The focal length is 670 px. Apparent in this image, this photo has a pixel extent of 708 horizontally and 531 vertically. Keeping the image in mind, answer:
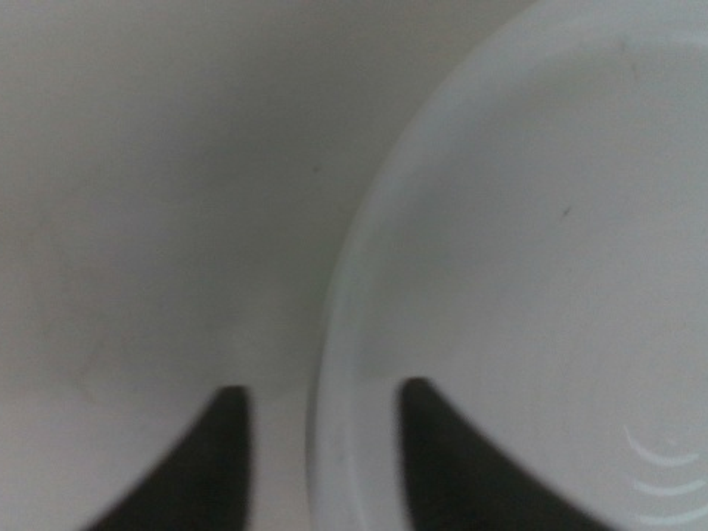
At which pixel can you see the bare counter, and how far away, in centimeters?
(44, 221), 11.1 centimeters

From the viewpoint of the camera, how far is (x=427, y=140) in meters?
0.13

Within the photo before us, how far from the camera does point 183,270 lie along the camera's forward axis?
118 mm

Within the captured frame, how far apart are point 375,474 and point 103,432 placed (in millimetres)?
49

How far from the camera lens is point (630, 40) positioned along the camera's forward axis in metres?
0.14

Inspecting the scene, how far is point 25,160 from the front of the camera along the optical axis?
4.35 inches

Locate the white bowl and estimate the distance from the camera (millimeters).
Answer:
(547, 252), 135 millimeters

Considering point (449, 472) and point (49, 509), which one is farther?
point (49, 509)

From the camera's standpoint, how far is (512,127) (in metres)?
0.13

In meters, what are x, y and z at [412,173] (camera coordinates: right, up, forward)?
(0.011, 0.017, 0.125)

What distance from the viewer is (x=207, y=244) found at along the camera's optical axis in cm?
12.0

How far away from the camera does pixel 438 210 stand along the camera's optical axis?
0.414 feet

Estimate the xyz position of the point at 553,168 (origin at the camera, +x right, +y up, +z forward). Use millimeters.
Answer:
(39, 19, 135)

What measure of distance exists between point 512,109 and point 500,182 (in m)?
0.01

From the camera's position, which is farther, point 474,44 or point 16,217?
point 474,44

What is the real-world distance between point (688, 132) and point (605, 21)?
31mm

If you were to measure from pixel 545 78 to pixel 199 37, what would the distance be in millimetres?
67

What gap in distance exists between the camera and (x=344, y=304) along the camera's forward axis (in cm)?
12.4

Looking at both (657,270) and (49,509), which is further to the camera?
(657,270)
